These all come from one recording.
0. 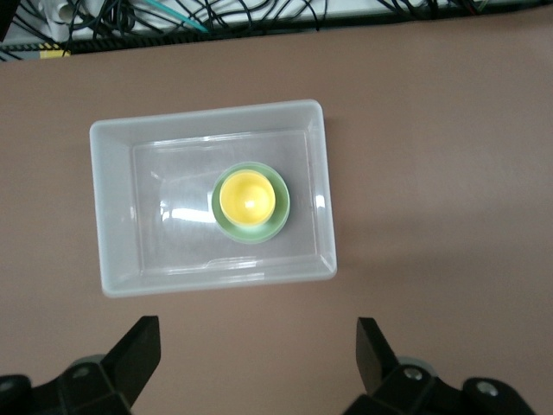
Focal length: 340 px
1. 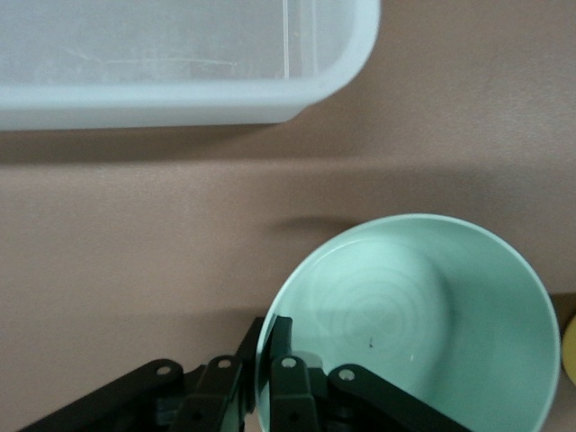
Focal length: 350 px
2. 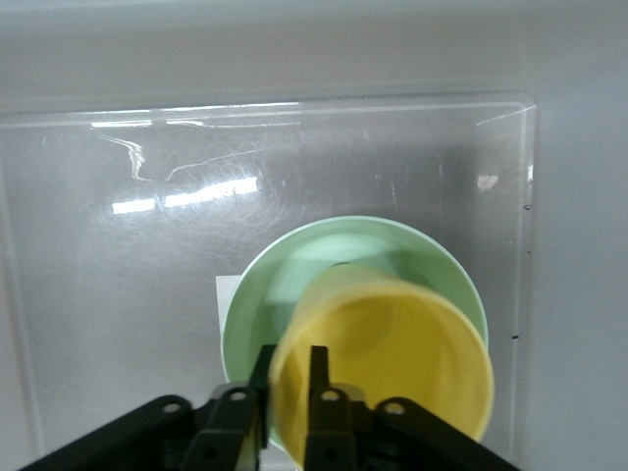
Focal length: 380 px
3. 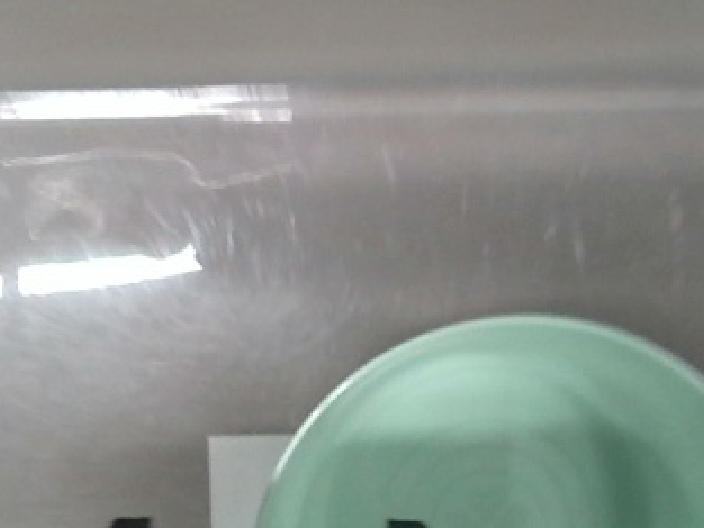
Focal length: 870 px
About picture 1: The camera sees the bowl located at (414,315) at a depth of 17.0 centimetres.
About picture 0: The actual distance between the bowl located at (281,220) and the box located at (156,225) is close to 20.9 centimetres.
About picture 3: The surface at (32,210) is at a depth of 23.2 centimetres.
